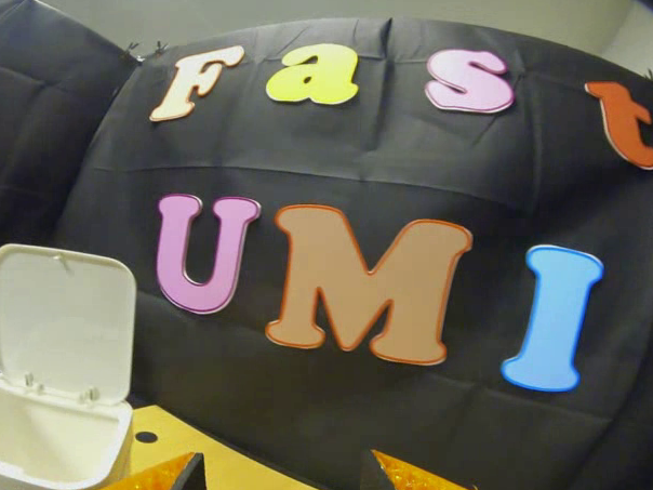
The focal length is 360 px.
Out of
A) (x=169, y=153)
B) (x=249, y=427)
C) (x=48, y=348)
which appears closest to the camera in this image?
(x=48, y=348)

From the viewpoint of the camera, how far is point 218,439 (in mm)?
694

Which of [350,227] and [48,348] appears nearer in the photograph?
[48,348]

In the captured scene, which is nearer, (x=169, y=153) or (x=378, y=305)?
(x=378, y=305)

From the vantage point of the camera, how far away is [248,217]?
0.78 metres

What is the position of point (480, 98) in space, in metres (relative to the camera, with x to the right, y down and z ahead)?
(0.352, -0.398, 0.708)

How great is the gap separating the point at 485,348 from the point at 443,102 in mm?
597

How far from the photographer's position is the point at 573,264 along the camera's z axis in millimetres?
546

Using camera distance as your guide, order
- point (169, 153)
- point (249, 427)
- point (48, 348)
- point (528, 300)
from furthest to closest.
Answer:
point (169, 153), point (249, 427), point (528, 300), point (48, 348)

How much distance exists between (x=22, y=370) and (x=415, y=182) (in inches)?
29.03

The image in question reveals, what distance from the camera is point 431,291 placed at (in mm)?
624

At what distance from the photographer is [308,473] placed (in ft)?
1.95

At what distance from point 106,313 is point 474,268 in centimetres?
57.9

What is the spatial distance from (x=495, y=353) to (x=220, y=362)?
0.58 metres

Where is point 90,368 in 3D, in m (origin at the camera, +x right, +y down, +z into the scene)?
(-0.261, 0.141, 0.310)

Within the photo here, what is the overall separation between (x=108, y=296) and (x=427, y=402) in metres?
0.55

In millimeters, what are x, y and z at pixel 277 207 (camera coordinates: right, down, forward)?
(-102, -95, 766)

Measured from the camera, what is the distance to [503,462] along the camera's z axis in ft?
1.56

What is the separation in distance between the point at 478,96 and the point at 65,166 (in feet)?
3.95

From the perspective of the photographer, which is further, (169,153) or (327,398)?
(169,153)

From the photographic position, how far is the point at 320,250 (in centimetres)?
71.1

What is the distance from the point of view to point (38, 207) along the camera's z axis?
0.90 m

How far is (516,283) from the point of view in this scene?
0.58m
